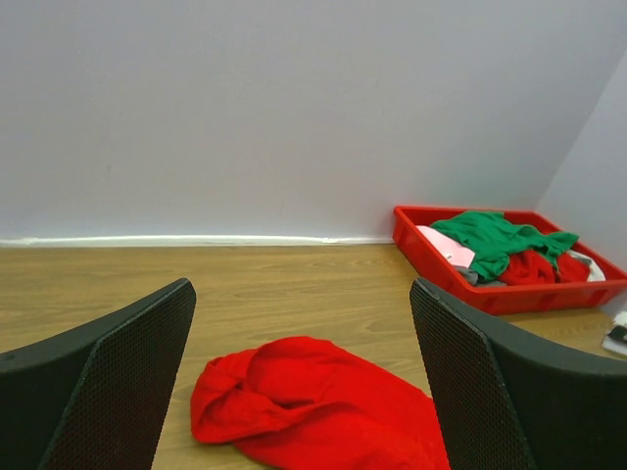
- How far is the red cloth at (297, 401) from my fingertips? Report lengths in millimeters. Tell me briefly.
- About 343 mm straight-line.
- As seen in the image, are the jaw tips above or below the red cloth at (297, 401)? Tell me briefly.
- The jaw tips appear above the red cloth at (297, 401) in the image.
